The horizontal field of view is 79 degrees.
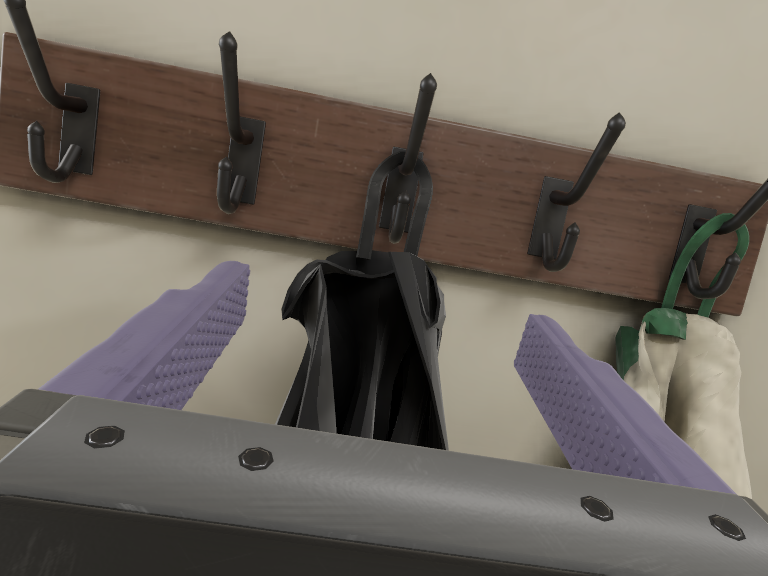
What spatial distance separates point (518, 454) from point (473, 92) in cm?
28.8

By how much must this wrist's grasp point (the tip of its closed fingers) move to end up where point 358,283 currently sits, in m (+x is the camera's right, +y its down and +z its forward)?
(-0.016, -0.014, 0.090)

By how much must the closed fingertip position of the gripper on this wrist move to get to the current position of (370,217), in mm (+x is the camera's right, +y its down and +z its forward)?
(-9, -53, 87)

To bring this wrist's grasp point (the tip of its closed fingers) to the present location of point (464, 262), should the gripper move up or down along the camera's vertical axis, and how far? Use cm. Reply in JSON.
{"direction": "up", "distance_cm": 3.0}

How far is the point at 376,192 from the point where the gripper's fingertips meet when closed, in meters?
0.119

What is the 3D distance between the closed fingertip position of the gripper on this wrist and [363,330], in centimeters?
8.8

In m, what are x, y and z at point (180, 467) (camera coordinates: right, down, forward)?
(-0.027, 0.024, 0.061)

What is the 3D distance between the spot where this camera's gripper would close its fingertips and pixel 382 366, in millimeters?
95

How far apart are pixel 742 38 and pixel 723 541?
0.415 m

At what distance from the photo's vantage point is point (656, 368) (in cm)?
33.5

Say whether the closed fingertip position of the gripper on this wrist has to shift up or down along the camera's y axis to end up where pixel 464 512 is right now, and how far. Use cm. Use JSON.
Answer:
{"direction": "down", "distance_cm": 1.9}

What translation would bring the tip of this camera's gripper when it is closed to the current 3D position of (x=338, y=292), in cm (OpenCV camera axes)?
(-2.9, -0.9, 9.7)

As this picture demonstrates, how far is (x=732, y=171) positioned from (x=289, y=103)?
0.338 meters

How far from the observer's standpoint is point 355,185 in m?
0.326

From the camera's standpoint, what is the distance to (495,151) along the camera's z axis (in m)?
0.327

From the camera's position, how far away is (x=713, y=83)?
1.140 feet

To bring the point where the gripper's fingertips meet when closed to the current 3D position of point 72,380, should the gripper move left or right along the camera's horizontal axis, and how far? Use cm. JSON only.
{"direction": "left", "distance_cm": 6.2}

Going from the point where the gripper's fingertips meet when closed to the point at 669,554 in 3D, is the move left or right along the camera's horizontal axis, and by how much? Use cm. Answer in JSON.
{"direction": "right", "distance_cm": 3.8}

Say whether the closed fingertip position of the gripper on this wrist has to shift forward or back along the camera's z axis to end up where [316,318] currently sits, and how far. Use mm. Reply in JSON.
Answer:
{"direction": "forward", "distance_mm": 43}

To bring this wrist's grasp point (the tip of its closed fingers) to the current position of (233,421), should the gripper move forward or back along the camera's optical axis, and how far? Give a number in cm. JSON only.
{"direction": "back", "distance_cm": 11.4}
